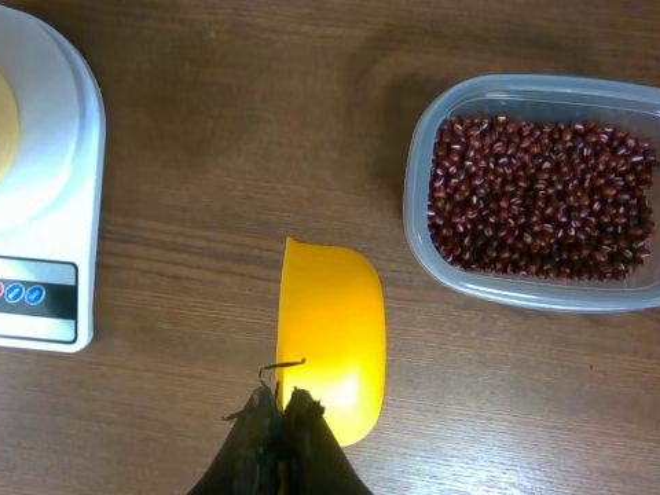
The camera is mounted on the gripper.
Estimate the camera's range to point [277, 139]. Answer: Approximately 30.9 cm.
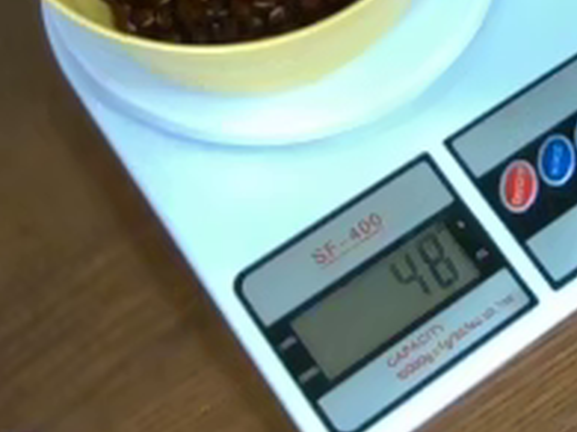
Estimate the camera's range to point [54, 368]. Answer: Approximately 30.4 cm.
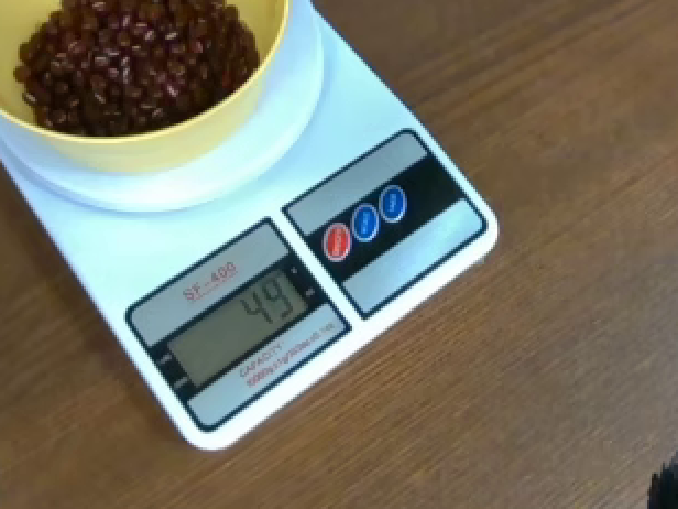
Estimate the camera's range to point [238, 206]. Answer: Approximately 28.7 cm.
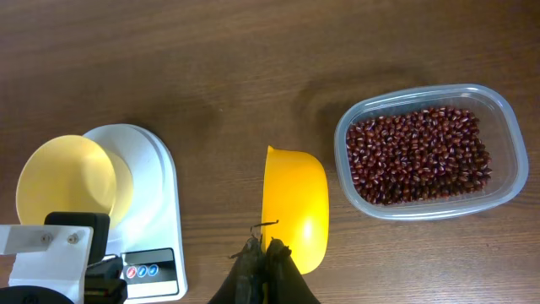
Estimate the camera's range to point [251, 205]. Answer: Approximately 34.1 cm.
